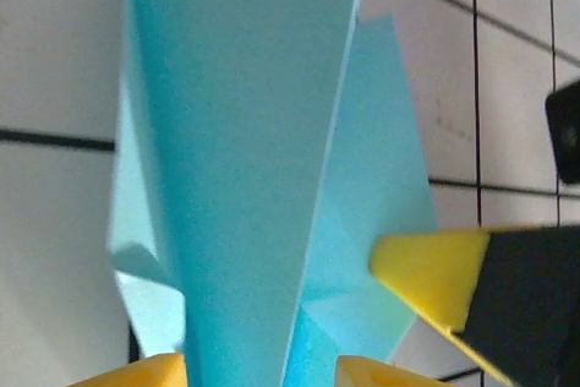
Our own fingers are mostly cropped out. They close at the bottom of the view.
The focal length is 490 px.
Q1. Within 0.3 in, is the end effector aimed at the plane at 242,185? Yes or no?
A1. no

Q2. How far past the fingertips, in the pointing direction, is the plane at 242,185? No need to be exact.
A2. 2 in

